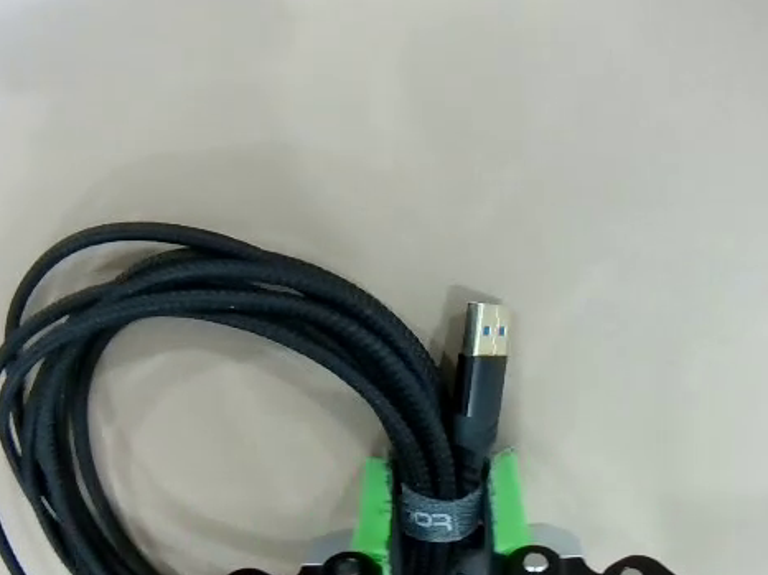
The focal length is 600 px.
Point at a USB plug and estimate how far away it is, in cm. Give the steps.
Location: (482, 359)
Edges: (470, 451), (489, 304)
Span in pixels = √((489 − 470)² + (451 − 304)²) = 148 px
Actual span ≈ 3.4 cm
Depth = focal length × actual span ÷ span in pixels = 600 × 3.4 ÷ 148 = 13.8 cm
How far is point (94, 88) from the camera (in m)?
0.119
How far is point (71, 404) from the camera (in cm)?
13.9
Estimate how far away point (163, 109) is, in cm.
12.3
